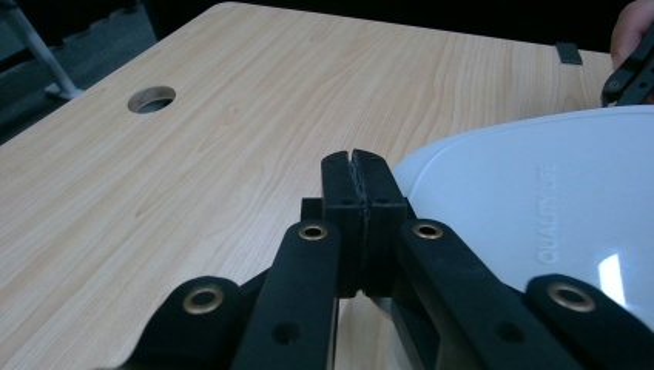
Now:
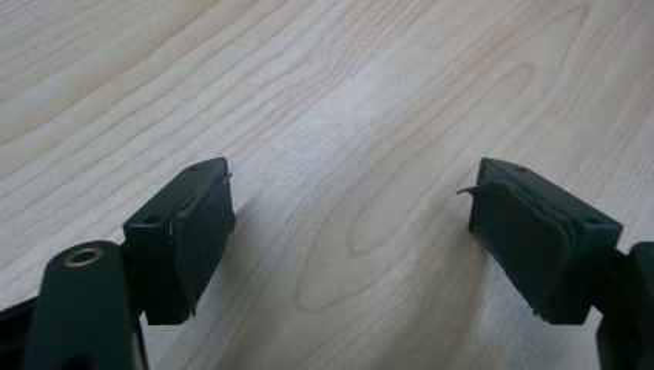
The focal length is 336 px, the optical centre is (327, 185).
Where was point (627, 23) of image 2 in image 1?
out of view
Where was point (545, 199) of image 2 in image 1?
on the gripper
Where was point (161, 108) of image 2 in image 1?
out of view
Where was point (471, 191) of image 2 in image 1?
on the gripper
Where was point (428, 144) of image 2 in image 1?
out of view
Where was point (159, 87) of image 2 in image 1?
out of view
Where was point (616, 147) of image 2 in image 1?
out of view
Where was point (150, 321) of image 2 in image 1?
on the gripper
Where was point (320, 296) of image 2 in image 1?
out of view
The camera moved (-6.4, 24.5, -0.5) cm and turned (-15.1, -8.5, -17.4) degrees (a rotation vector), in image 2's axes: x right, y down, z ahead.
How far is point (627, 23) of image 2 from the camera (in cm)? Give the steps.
In image 1: out of view, so can't triangulate
Estimated depth ~ 14.4 cm
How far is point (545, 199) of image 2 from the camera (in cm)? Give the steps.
In image 1: it moves with the camera, so can't triangulate
Estimated depth ~ 6.8 cm
